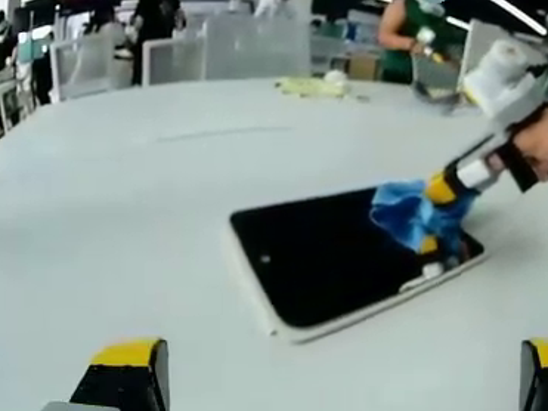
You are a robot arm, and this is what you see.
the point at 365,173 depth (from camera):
434 mm
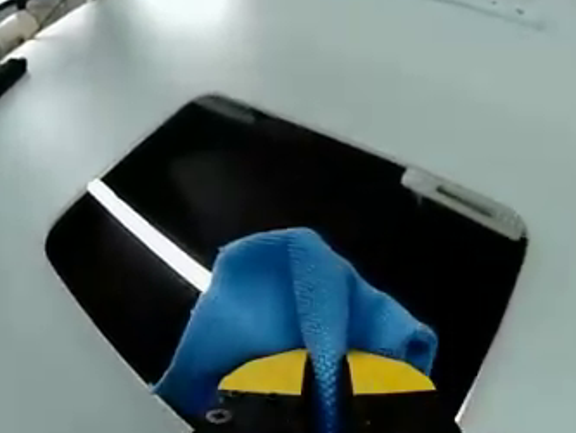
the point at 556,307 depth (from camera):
129 mm
